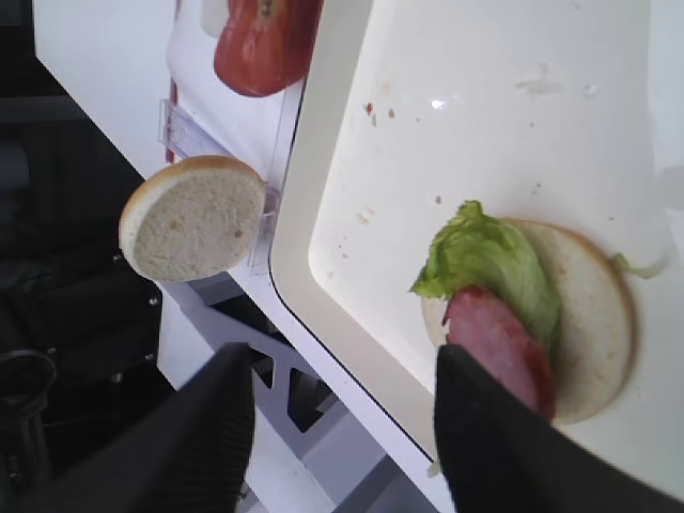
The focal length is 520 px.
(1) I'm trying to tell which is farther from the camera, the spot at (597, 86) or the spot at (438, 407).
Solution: The spot at (597, 86)
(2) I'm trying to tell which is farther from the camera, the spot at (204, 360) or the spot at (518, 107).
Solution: The spot at (204, 360)
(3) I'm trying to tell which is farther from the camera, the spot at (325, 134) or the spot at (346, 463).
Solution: The spot at (346, 463)
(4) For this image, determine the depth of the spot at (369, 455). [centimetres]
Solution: ~53.0 cm
